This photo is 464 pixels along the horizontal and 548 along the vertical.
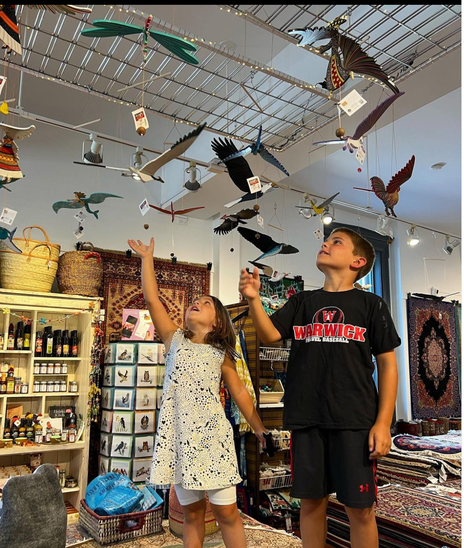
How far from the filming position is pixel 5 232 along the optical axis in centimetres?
311

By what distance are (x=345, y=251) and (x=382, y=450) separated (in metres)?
0.75

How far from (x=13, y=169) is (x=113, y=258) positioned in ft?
7.77

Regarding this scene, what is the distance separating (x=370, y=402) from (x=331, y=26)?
5.13 feet

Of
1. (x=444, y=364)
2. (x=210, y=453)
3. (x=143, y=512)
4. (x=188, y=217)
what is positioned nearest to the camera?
(x=210, y=453)

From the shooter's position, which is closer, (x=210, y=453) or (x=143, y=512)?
(x=210, y=453)

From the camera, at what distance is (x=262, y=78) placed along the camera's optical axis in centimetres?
358

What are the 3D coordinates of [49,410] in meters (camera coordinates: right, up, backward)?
(-1.60, -1.19, -4.25)

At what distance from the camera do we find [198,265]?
5.41 m

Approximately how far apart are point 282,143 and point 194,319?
2138 mm

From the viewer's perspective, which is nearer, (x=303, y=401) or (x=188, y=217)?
(x=303, y=401)

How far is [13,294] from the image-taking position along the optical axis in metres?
3.87

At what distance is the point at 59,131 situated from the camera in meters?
4.77

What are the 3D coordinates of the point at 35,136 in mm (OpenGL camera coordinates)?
(-1870, 1313, -4641)

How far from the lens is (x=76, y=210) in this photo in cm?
484

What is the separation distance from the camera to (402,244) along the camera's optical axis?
7.23 metres

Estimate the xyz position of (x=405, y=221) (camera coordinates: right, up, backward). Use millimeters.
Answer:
(2534, 762, -7109)

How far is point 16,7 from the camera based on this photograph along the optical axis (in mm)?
2375

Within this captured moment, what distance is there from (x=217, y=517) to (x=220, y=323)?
35.2 inches

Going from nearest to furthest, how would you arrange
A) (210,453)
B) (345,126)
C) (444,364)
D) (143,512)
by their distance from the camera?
(210,453), (143,512), (345,126), (444,364)

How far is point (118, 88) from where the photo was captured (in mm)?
3523

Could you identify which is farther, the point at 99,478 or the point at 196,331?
the point at 99,478

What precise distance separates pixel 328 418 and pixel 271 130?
2656 mm
